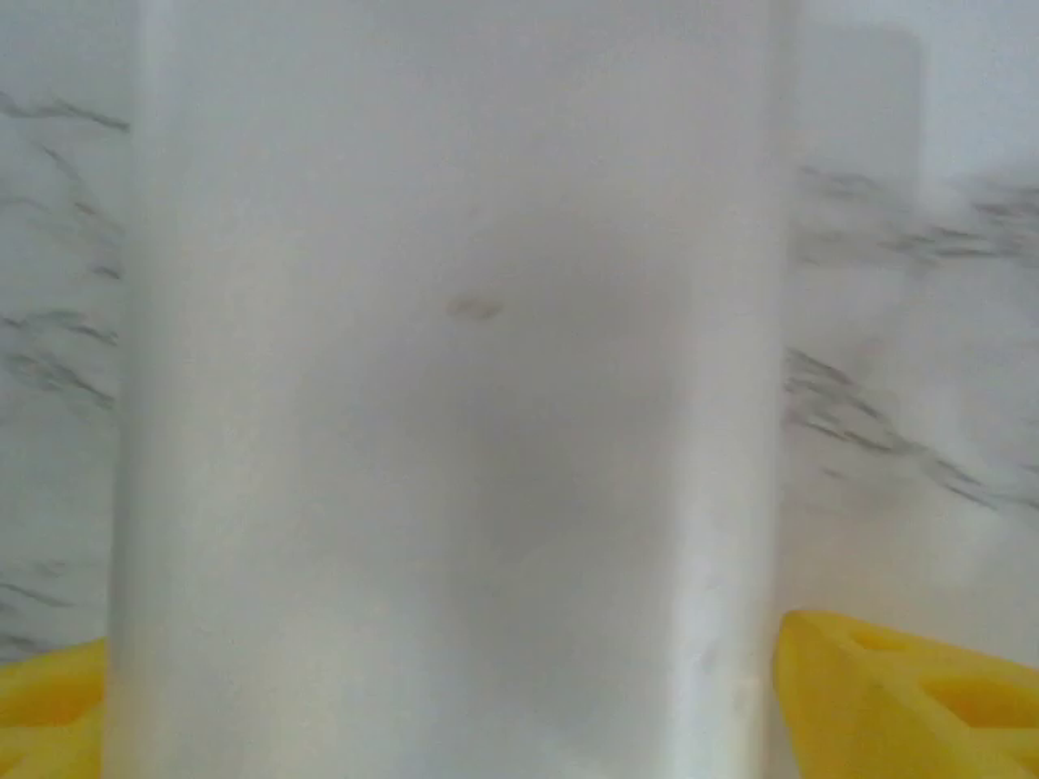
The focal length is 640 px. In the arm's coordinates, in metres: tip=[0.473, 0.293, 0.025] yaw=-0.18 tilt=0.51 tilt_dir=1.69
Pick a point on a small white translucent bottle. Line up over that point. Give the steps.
Small white translucent bottle: at (453, 325)
Going straight down, the gripper lands at: (523, 641)
Error right in the picture ≈ -0.008 m
Error up in the picture ≈ 0.044 m
Picture right, in the arm's axes = (cos(yaw), sin(yaw)) = (cos(-0.18), sin(-0.18)) = (0.984, -0.179)
Picture up, in the arm's axes = (-sin(yaw), cos(yaw)) = (0.179, 0.984)
Move = error right × picture right + error up × picture up = -0.008 × (0.984, -0.179) + 0.044 × (0.179, 0.984) = (0.000, 0.045) m
New position = tip + move = (0.473, 0.293) + (0.000, 0.045) = (0.473, 0.338) m
Length of the move = √(0.000² + 0.045²) = 0.045 m
Lined up already (within 0.02 m)? 0.045 ≥ 0.02, so no
